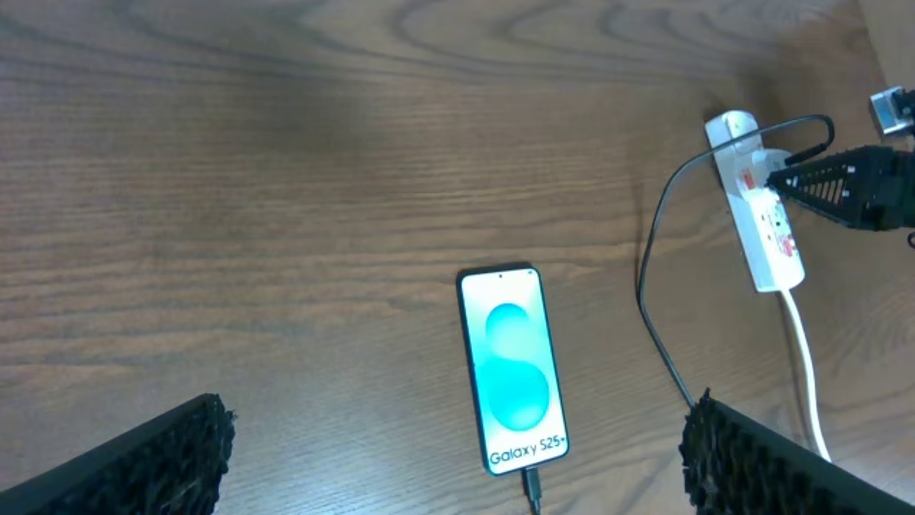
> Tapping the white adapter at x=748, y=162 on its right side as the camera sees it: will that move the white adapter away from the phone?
no
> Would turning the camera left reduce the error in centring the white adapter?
no
